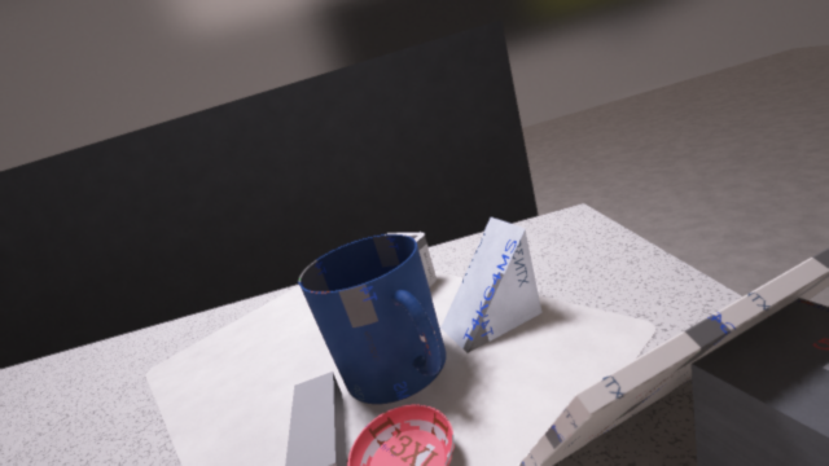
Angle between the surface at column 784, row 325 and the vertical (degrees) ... 90 degrees
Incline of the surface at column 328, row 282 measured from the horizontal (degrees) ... 89 degrees
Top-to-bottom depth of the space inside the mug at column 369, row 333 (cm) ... 9.5 centimetres
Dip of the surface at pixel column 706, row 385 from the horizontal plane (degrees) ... 90 degrees
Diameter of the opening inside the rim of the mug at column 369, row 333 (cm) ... 9.0 centimetres
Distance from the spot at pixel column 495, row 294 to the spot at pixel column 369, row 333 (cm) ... 10.9 centimetres
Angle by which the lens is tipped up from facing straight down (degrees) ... 71 degrees
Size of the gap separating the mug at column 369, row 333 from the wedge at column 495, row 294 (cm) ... 0.9 centimetres
